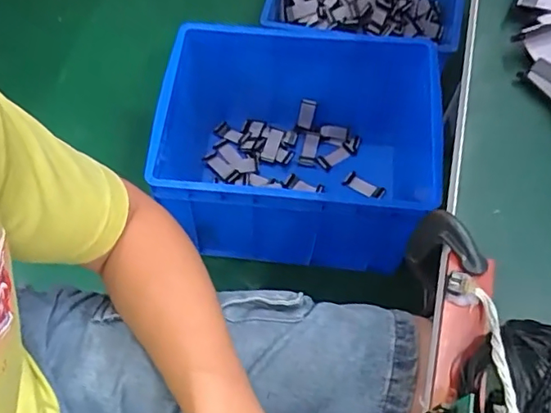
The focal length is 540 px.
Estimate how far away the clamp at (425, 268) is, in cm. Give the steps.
Edge pixels: (422, 311), (488, 262)
Actual size ≈ 6.5 cm
Size in pixels = √((488 − 422)² + (311 − 262)²) = 82 px
Depth = focal length × actual size ÷ size in pixels = 540 × 6.5 ÷ 82 = 42.8 cm
